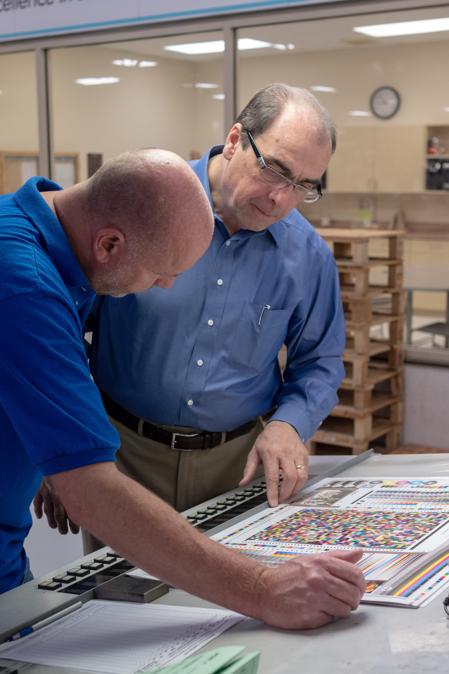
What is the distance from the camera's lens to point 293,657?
1.12 metres

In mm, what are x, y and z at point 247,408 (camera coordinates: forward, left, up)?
(2106, -58, -179)

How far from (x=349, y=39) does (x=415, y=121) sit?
0.73 metres

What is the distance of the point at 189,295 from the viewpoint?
2.05 m

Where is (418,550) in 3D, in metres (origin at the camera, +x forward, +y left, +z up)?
(1.48, -0.34, -0.37)

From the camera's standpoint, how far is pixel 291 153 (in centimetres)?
199

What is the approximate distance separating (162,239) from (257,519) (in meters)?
0.68

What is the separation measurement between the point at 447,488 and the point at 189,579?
34.5 inches

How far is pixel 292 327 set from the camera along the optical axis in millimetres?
2185

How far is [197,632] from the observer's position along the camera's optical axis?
1.21m

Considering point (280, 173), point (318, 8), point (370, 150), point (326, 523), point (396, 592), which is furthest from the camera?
point (370, 150)

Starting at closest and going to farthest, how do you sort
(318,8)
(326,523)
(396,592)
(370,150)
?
(396,592), (326,523), (318,8), (370,150)

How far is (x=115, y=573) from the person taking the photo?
1.45m

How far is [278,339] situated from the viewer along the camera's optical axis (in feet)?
7.01

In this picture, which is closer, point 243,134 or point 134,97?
point 243,134

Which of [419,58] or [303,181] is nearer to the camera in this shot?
[303,181]

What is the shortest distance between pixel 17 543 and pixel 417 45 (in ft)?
14.6

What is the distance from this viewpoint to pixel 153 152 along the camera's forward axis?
4.37 ft

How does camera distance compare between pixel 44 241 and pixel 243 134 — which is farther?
pixel 243 134

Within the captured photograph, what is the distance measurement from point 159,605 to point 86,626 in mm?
127

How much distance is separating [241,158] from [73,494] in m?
1.14

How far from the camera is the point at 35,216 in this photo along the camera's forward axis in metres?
1.33

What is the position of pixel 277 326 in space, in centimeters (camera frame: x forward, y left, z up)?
(212, -13, 3)
